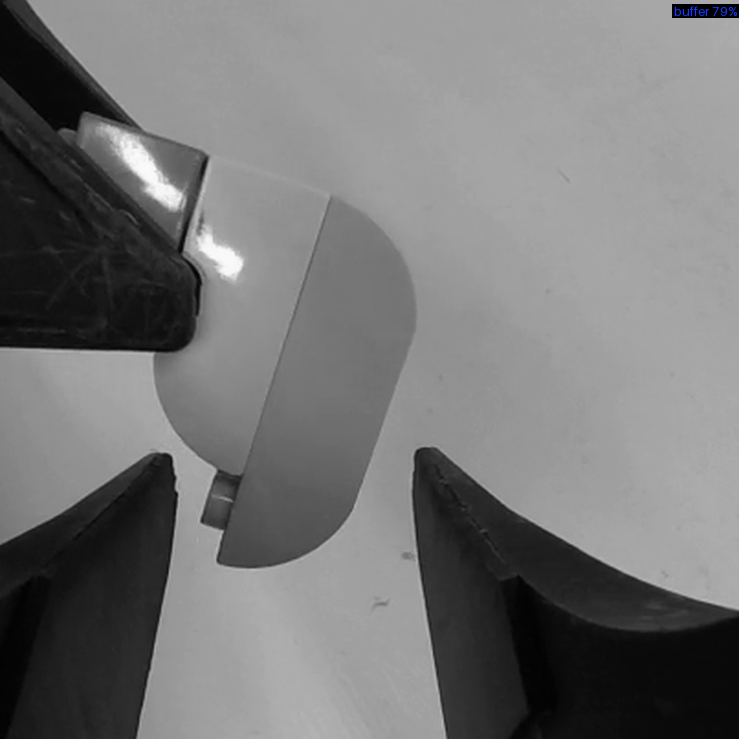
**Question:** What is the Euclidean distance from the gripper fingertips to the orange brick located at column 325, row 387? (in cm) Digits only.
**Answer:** 3.9

